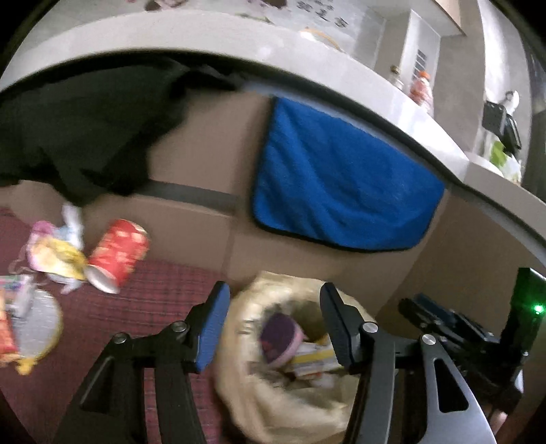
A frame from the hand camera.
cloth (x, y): column 153, row 301
